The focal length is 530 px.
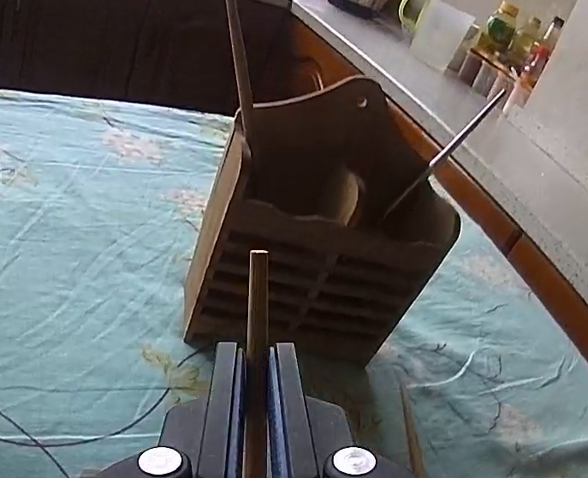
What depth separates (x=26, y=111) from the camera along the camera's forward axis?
1.652 feet

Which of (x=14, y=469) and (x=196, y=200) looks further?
(x=196, y=200)

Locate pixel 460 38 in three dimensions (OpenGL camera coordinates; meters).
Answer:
(0.421, 0.494, -1.230)

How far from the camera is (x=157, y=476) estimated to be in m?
0.07

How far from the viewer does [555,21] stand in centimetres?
124.7

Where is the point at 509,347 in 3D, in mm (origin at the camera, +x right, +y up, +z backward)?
(221, -110, -509)

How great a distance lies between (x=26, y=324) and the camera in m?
0.31

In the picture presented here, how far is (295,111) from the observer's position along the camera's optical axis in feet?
1.11

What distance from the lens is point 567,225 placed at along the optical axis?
719 mm

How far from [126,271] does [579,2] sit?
3.561ft

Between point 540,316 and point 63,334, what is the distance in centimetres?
51.3

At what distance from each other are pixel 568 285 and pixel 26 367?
63.6 cm

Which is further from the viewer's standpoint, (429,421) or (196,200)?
(196,200)

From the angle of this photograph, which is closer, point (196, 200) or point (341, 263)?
point (341, 263)

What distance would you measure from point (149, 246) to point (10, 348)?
0.507 feet

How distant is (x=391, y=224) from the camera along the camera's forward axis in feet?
1.27

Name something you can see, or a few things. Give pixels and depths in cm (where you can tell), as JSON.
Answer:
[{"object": "wooden chopstick", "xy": [255, 324]}, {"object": "wooden stick", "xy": [236, 40]}, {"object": "wooden utensil holder", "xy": [317, 229], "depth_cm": 31.8}, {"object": "metal handle", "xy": [447, 148]}, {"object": "grey counter", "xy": [547, 187], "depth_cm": 83.4}]

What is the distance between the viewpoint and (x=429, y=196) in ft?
1.22
